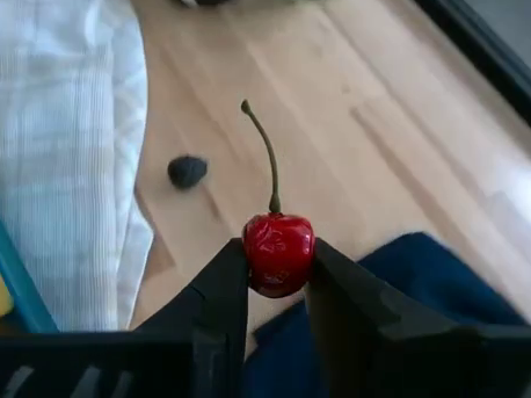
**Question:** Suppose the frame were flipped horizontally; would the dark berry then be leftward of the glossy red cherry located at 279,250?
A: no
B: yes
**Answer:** A: no

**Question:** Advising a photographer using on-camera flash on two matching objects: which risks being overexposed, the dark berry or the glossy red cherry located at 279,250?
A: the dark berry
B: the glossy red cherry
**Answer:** B: the glossy red cherry

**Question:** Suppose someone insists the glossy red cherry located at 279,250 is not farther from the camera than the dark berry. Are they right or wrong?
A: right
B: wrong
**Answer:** A: right

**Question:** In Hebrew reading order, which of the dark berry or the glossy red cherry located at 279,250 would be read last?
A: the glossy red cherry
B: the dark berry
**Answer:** B: the dark berry

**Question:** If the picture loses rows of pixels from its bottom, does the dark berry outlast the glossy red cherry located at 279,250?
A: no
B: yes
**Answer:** B: yes

